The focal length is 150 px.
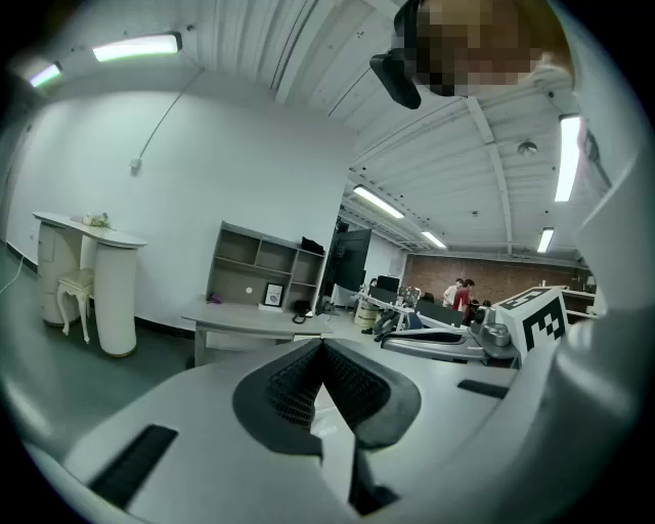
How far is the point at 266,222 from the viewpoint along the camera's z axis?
4.040 feet

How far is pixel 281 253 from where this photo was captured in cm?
130.2

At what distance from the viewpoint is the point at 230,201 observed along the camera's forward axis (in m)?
1.078

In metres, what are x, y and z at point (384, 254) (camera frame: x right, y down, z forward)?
(1.994, -0.260, 5.004)

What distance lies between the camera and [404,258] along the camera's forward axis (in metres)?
5.508

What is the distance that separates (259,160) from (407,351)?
5.037 feet

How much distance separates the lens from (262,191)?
1182 mm

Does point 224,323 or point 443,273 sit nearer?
point 224,323

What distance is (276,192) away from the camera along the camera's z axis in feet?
4.067

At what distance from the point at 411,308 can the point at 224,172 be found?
3.415 metres

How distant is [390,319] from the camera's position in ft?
10.860

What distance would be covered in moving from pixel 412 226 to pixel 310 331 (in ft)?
13.651

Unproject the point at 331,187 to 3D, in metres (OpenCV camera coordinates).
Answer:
(0.062, -0.754, 1.476)

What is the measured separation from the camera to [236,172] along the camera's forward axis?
1065mm

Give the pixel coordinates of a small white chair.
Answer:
(77,292)

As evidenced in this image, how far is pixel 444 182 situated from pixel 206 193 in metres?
3.136

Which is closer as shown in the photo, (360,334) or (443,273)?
(360,334)

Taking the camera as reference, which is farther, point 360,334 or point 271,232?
point 360,334

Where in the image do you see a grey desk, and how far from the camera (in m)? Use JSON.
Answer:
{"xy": [255, 319], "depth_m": 0.964}

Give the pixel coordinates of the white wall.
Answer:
(154, 194)
